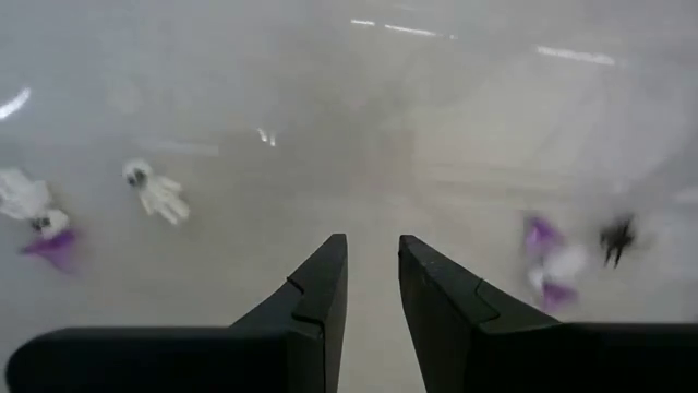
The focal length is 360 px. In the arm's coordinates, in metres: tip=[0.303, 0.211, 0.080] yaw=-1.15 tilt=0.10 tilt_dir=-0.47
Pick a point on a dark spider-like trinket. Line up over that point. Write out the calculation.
Dark spider-like trinket: pixel (618, 233)
Spot straight below the gripper: (355, 186)
Error right in the picture ≈ 0.159 m
Error up in the picture ≈ -0.033 m
Picture right, in the arm's axes = (cos(yaw), sin(yaw)) = (cos(-1.15), sin(-1.15)) = (0.408, -0.913)
Picture up, in the arm's axes = (-sin(yaw), cos(yaw)) = (0.913, 0.408)
Move = error right × picture right + error up × picture up = 0.159 × (0.408, -0.913) + (-0.033) × (0.913, 0.408) = (0.035, -0.159) m
New position = tip + move = (0.303, 0.211) + (0.035, -0.159) = (0.338, 0.052) m
Length of the move = √(0.035² + (-0.159)²) = 0.163 m
Already lined up (within 0.02 m)? 0.163 ≥ 0.02, so no
